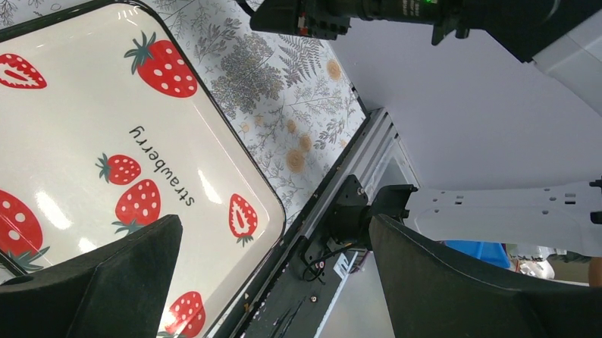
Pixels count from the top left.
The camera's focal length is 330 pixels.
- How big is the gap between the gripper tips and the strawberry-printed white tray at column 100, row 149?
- 26.1 cm
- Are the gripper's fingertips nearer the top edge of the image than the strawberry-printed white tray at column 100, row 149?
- no
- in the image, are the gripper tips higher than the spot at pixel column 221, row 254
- yes
